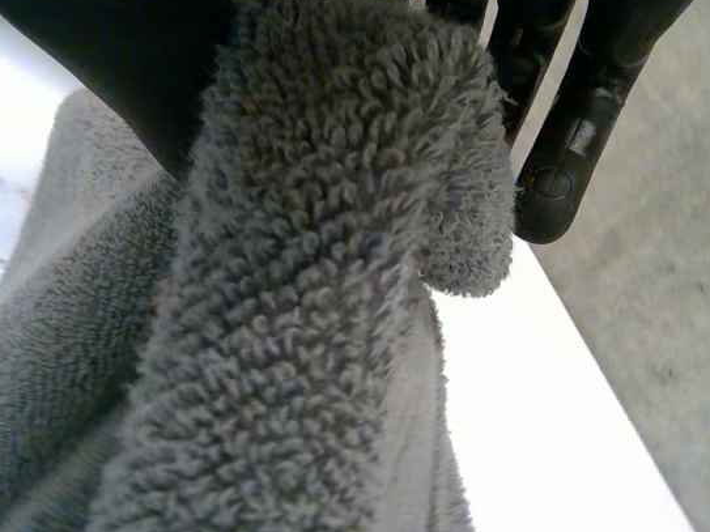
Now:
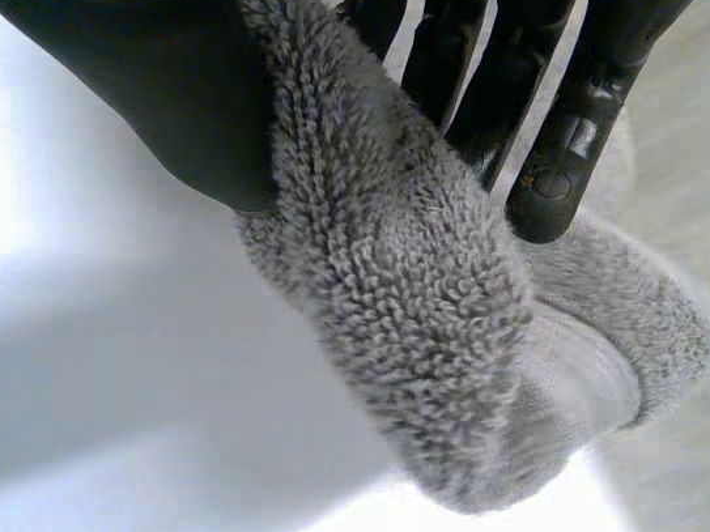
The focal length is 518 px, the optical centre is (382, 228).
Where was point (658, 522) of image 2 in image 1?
out of view
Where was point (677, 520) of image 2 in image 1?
out of view
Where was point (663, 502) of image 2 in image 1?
out of view
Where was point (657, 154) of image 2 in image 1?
out of view
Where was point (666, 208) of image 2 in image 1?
out of view
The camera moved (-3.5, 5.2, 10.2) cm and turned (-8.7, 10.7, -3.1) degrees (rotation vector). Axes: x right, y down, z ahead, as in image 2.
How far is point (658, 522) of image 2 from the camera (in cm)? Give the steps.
Same point in image 1: out of view, so can't triangulate
Estimated depth ≈ 60.4 cm
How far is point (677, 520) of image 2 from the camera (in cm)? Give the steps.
Same point in image 1: out of view, so can't triangulate
Estimated depth ≈ 59.4 cm
